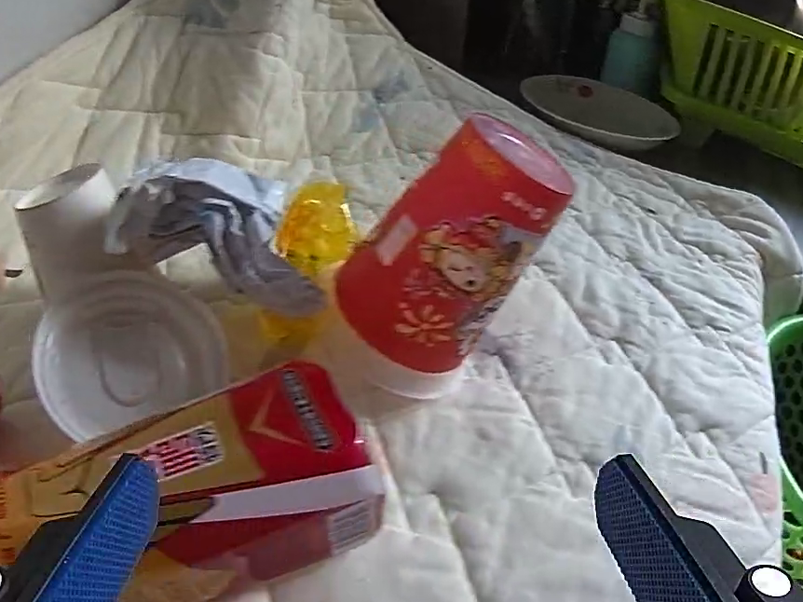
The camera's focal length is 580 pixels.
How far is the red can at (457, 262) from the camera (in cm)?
25.2
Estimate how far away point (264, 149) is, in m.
0.432
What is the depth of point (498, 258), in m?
0.233
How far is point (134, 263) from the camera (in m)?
0.267
